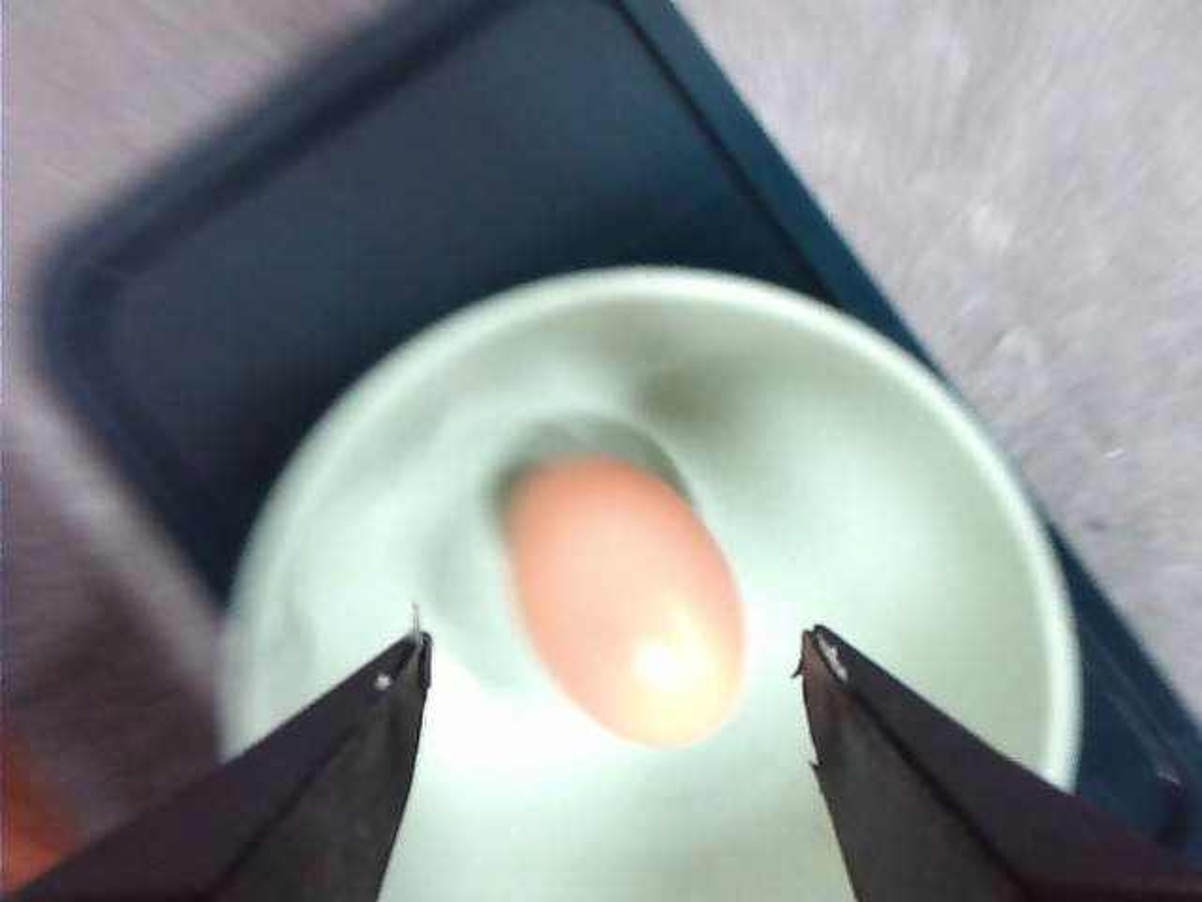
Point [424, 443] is 31mm above the work surface.
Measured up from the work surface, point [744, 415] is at 23mm.
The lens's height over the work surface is 194mm.
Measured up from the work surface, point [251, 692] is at 45mm.
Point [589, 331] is 44mm above the work surface.
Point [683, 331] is 44mm above the work surface.
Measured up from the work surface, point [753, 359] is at 40mm.
